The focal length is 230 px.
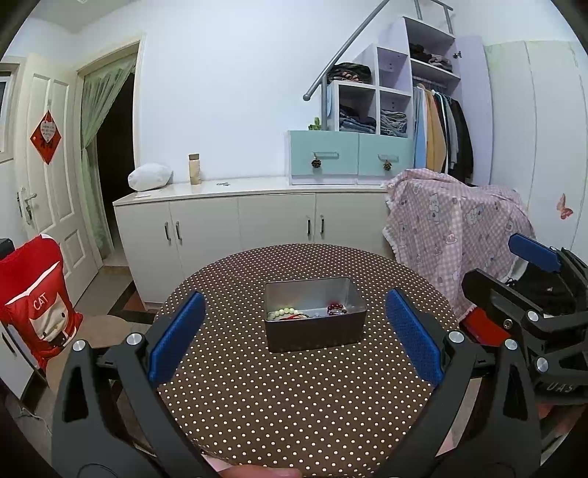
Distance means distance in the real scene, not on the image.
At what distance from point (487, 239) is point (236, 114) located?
63.66 inches

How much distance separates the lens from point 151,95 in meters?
1.202

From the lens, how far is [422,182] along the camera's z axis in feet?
3.273

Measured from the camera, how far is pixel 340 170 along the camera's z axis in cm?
118.2

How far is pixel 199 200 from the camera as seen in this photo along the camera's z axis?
41.53 inches

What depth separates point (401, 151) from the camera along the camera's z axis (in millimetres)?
1161

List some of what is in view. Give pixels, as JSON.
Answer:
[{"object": "pale cream bead bracelet", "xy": [282, 313]}, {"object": "dark red bead bracelet", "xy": [336, 308]}]

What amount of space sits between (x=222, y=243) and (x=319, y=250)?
27.17 inches

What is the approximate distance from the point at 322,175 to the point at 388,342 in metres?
0.995

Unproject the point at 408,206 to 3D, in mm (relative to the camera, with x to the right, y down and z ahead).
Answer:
(584, -110, 1076)

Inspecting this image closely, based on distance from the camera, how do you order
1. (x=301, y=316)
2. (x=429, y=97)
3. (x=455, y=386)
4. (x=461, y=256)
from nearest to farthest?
(x=455, y=386)
(x=301, y=316)
(x=461, y=256)
(x=429, y=97)

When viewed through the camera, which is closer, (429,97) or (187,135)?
(429,97)

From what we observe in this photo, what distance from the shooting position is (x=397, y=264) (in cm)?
52.5

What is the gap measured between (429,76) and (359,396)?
1800 millimetres

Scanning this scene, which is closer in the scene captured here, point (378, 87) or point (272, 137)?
point (378, 87)

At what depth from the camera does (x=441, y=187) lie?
0.893 meters

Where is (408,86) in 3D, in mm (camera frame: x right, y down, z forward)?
(691, -866, 1073)

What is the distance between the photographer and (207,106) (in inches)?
51.03
